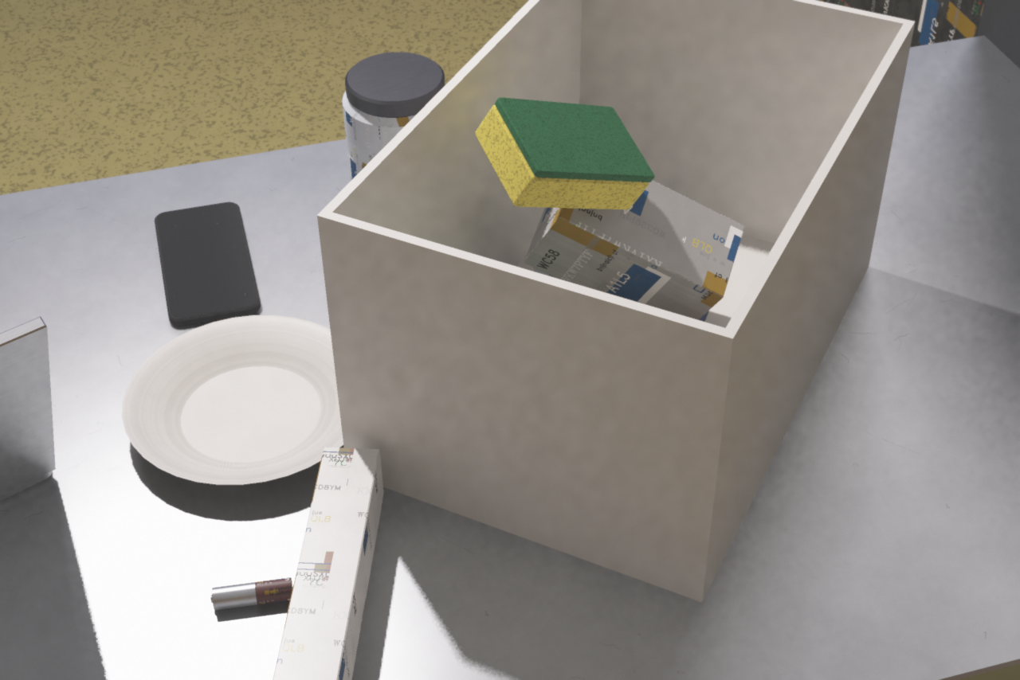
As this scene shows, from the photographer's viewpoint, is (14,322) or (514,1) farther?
(514,1)

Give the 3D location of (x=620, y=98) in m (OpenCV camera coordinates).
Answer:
(0.089, -0.194, 1.199)

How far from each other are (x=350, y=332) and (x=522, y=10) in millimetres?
289

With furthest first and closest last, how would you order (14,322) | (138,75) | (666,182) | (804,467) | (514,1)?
(514,1), (138,75), (666,182), (14,322), (804,467)

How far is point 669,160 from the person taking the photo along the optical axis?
3.984 feet

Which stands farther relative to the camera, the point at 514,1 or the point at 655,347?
the point at 514,1

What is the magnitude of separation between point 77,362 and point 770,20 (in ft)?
1.884

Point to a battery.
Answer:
(251, 593)

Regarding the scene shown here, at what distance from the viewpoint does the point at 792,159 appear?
1.161 meters

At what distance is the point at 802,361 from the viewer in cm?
102.9

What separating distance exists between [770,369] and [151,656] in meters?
0.419

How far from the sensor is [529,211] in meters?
1.187

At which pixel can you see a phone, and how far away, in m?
[205,264], 1.194 m

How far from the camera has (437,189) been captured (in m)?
1.013

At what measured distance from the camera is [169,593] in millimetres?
950

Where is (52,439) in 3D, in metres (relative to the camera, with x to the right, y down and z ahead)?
(-0.302, 0.065, 0.983)

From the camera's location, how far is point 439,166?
1.007 meters

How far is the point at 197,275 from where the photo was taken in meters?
1.184

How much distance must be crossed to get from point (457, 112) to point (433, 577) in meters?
0.311
